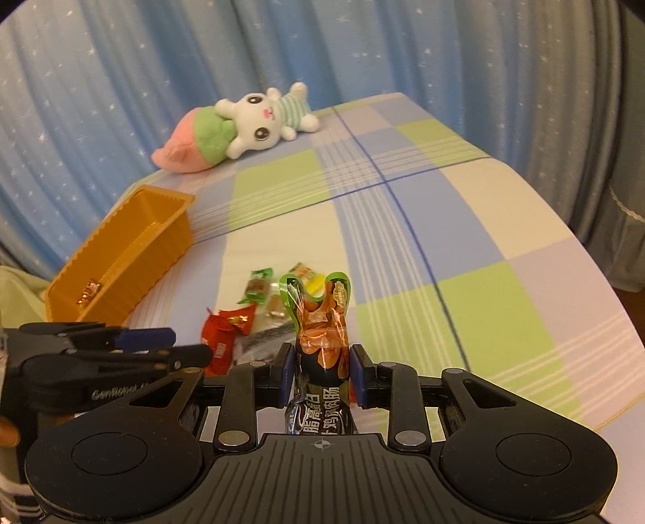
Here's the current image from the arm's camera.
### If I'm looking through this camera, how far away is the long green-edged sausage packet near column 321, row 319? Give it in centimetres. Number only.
14.7

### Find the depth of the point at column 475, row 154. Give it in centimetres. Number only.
36.0

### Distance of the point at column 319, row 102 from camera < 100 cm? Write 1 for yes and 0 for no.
1

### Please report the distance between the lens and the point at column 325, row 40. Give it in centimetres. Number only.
56.5

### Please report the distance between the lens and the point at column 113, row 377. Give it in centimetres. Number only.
12.2

